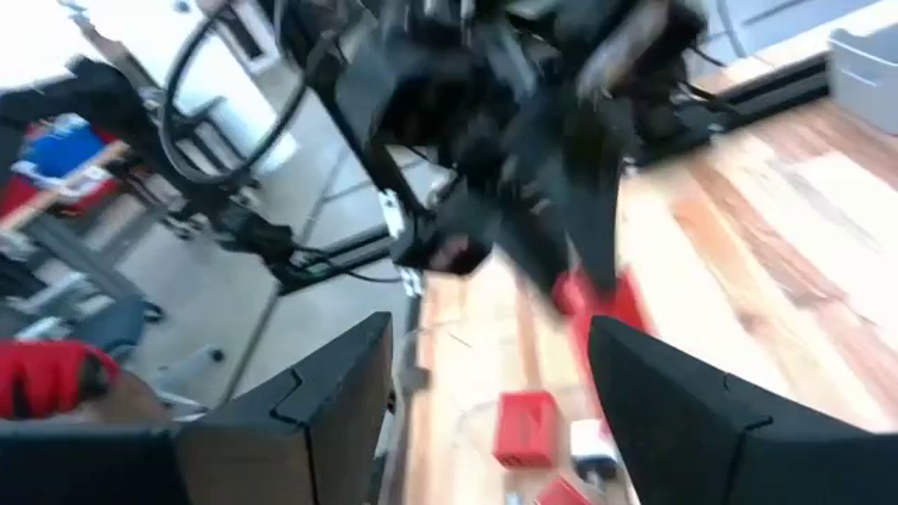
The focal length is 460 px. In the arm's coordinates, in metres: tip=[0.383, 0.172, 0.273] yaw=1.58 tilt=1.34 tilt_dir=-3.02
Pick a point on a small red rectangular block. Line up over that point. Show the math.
Small red rectangular block: at (528, 407)
Where the gripper would land: below the picture
Error right in the picture ≈ -0.061 m
Error up in the picture ≈ 0.160 m
Picture right, in the arm's axes = (cos(yaw), sin(yaw)) = (cos(1.58), sin(1.58)) = (-0.009, 1.000)
Picture up, in the arm's axes = (-sin(yaw), cos(yaw)) = (-1.000, -0.009)
Move = error right · picture right + error up · picture up = -0.061 · (-0.009, 1.000) + 0.160 · (-1.000, -0.009) = (-0.159, -0.062) m
Target = tip + move = (0.383, 0.172) + (-0.159, -0.062) = (0.224, 0.110) m
Distance to move = √((-0.159)² + (-0.062)²) = 0.171 m
Lined up to begin with (within 0.02 m)? 0.171 ≥ 0.02, so no
